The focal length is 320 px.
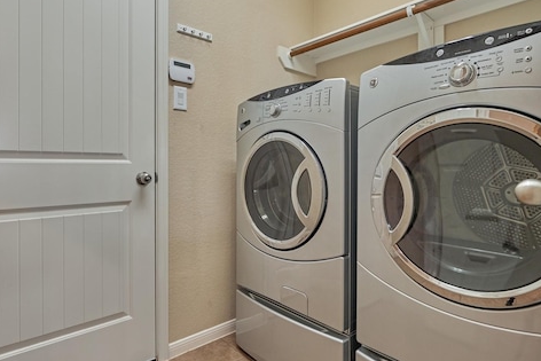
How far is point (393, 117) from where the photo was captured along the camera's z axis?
40.4 inches

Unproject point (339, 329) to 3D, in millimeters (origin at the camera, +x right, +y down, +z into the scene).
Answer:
(246, 535, 1198)

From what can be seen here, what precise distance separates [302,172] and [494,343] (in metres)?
0.76

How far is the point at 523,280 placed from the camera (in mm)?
840

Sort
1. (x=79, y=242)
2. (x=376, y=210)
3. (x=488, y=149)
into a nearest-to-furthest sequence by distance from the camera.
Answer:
(x=488, y=149) → (x=376, y=210) → (x=79, y=242)

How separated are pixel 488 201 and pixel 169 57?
4.59 ft

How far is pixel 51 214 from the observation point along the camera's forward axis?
1.20 meters

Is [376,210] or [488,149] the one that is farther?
[376,210]

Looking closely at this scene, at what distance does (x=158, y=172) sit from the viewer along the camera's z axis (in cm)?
148

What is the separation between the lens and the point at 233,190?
1.79m

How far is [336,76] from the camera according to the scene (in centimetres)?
217

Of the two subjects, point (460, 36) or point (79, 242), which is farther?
point (460, 36)

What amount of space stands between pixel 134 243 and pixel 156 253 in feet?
0.39

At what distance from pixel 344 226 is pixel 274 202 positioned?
397 millimetres

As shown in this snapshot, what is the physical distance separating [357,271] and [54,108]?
51.0 inches

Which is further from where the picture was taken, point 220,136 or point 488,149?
point 220,136

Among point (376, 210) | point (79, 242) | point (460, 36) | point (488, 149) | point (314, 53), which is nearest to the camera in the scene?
point (488, 149)

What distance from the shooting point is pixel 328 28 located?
220 centimetres

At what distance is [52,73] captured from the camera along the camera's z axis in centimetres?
117

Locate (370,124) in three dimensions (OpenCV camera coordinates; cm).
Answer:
(33, -19, 109)

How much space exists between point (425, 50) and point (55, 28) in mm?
1335

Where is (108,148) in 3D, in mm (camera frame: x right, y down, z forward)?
(-701, -139, 1331)

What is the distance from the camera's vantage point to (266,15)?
195 centimetres
